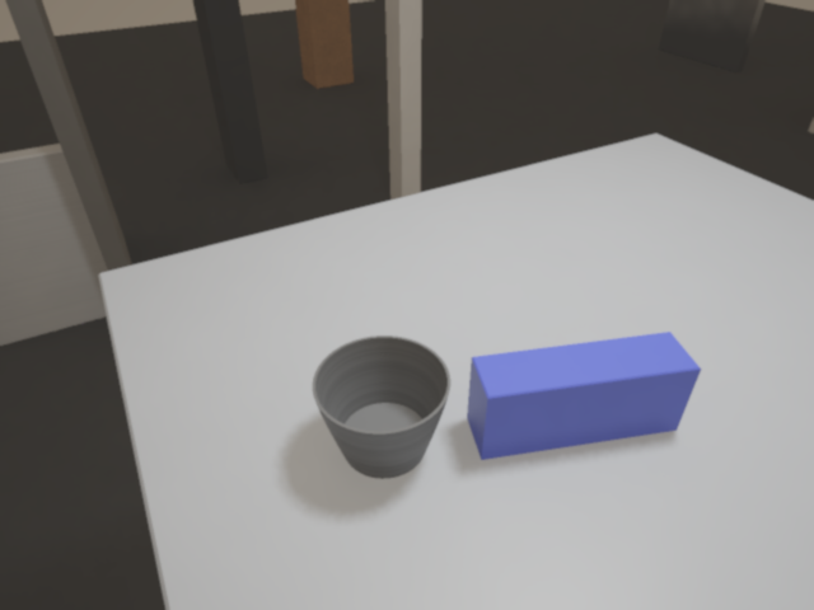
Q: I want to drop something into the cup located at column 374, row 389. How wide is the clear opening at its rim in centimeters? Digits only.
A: 7
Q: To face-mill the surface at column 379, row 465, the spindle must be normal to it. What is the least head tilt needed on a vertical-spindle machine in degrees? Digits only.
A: 76
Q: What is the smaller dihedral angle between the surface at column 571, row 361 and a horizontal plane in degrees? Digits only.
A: 0
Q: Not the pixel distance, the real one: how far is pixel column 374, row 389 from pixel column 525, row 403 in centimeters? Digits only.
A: 9
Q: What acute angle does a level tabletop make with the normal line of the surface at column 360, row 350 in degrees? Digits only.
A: 11
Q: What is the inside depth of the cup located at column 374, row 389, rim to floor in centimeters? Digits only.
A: 4
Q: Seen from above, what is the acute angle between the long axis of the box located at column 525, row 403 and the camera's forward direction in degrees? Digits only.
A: 80
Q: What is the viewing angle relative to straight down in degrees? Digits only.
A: 53
